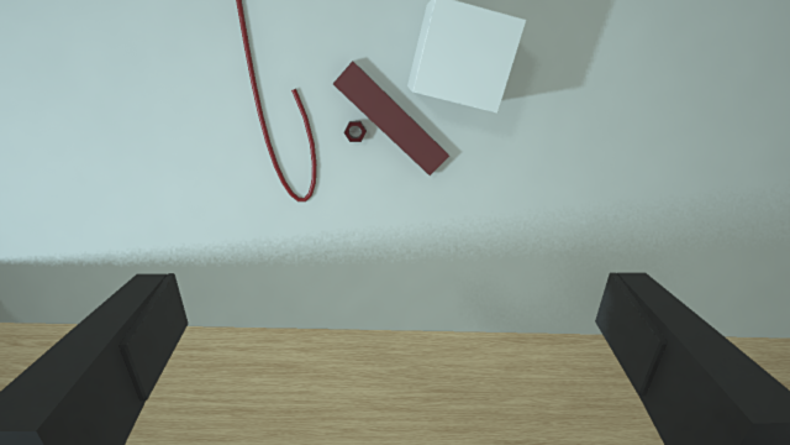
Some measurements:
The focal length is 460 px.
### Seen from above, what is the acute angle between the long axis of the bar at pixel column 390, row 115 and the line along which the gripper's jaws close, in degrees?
Roughly 43 deg.

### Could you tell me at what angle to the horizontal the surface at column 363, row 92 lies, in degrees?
Roughly 0 deg.

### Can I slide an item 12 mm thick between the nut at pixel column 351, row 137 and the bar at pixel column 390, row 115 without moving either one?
No.

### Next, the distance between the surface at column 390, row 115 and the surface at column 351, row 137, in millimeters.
Roughly 37 mm.

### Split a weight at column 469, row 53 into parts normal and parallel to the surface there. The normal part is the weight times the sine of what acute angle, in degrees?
Roughly 90 deg.

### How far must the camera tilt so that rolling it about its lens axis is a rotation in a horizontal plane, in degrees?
Roughly 20 deg.

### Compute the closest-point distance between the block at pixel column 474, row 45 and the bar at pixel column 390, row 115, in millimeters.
Roughly 16 mm.

